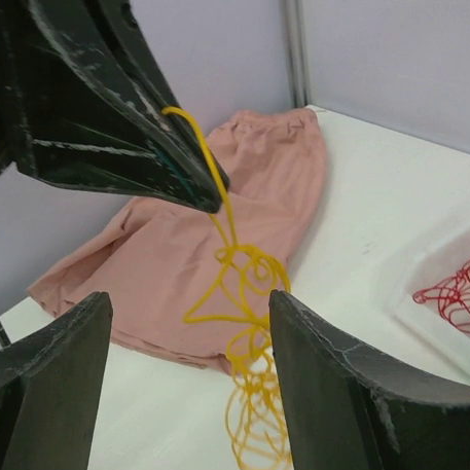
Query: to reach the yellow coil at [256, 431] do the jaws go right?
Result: Yes.
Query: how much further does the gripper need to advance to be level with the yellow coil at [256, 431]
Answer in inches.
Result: 2.5
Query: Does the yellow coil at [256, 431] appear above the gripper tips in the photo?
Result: No.
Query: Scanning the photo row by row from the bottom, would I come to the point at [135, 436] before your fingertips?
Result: Yes.
